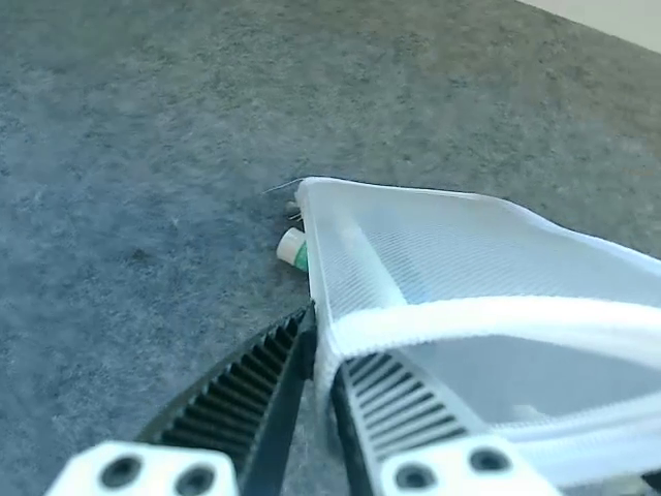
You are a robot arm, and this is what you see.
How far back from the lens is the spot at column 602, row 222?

32.5 cm

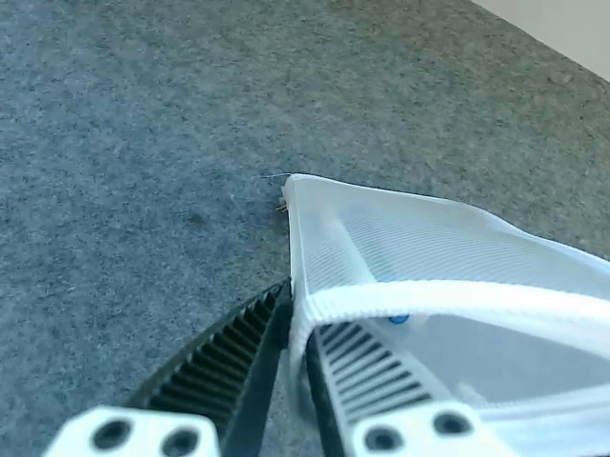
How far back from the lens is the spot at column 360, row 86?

38.6 cm

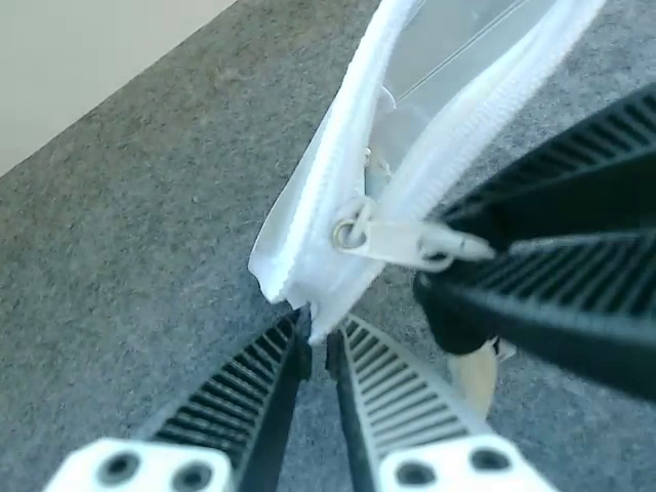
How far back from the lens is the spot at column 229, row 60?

39.0 cm

